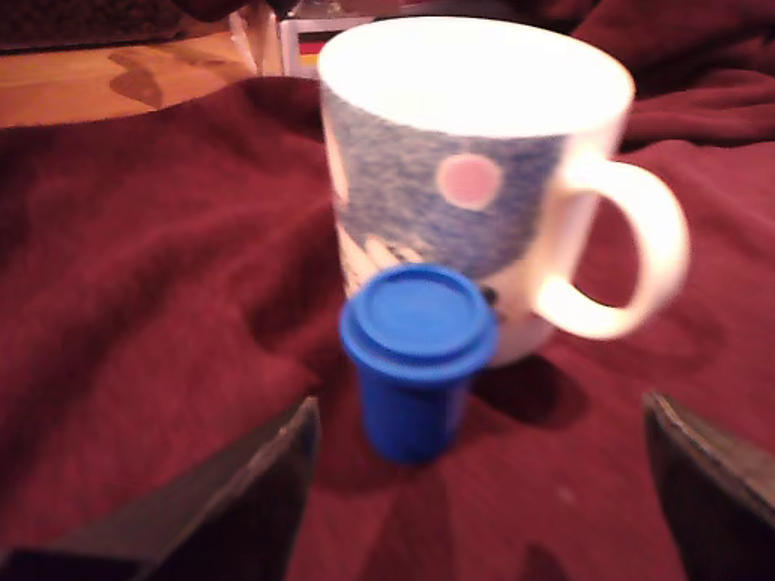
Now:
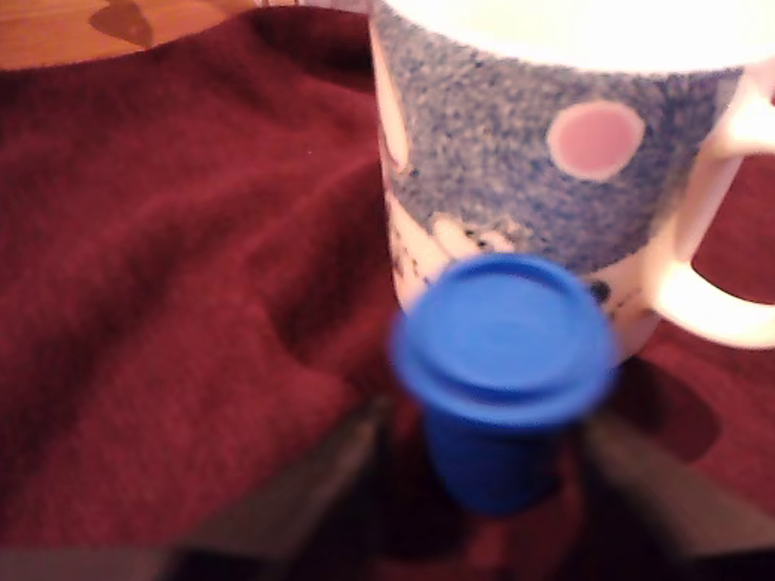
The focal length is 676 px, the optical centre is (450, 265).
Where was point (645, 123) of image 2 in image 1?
[501, 170]
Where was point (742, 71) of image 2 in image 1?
[567, 136]
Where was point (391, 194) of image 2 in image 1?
[338, 223]
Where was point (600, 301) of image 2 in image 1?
[490, 301]
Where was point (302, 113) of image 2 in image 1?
[283, 163]
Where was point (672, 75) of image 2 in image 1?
[514, 138]
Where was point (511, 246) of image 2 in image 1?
[420, 259]
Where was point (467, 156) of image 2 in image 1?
[384, 192]
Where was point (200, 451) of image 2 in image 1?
[184, 411]
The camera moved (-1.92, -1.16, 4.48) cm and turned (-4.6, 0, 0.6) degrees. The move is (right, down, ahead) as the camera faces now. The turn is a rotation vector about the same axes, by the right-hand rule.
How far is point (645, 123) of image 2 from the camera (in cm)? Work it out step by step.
In image 1: (501, 170)
Lens distortion: small
Without the rotation = (501, 170) rotated by (4.6, 0, -0.6) degrees = (500, 113)
Disparity in x = 500 − 645 = -145 px
Pixels from centre = 500 − 450 = 50 px
Depth = (focal length × move right − pixels from centre × move ahead) ÷ disparity = (676 × (-1.92) − 50 × 4.48) ÷ (-145) = (-1297.92 − 224) ÷ (-145) = -1521.92 ÷ (-145) = 10.5 cm
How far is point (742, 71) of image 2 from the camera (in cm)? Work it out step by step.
In image 1: (567, 136)
Lens distortion: small
Without the rotation = (567, 136) rotated by (4.6, 0, -0.6) degrees = (568, 77)
Disparity in x = 568 − 742 = -174 px
Pixels from centre = 568 − 450 = 118 px
Depth = (focal length × move right − pixels from centre × move ahead) ÷ disparity = (676 × (-1.92) − 118 × 4.48) ÷ (-174) = (-1297.92 − 528.64) ÷ (-174) = -1826.56 ÷ (-174) = 10.5 cm
